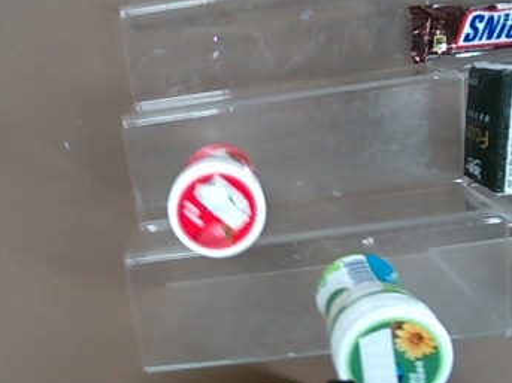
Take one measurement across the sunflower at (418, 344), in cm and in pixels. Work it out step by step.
Real size ≈ 2.0 cm
Endpoints: (398, 328), (430, 354)
Size in the image = √((430 − 398)² + (354 − 328)²) = 41 px
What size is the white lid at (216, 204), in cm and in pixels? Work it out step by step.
Real size ≈ 5.7 cm
Endpoints: (216, 157), (216, 257)
Size in the image = 257 − 157 = 100 px
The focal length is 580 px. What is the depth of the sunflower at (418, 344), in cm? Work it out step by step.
Distance from the camera = focal length × real size / size in the image = 580 × 2.0 / 41 = 28.3 cm
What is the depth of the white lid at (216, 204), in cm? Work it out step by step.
Distance from the camera = focal length × real size / size in the image = 580 × 5.7 / 100 = 33.1 cm
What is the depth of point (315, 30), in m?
0.46
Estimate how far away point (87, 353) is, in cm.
53.3
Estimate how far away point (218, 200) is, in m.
0.32
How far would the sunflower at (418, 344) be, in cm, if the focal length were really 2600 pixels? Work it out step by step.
Distance from the camera = focal length × real size / size in the image = 2600 × 2.0 / 41 = 126.8 cm
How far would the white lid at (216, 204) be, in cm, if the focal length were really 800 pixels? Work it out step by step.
Distance from the camera = focal length × real size / size in the image = 800 × 5.7 / 100 = 45.6 cm
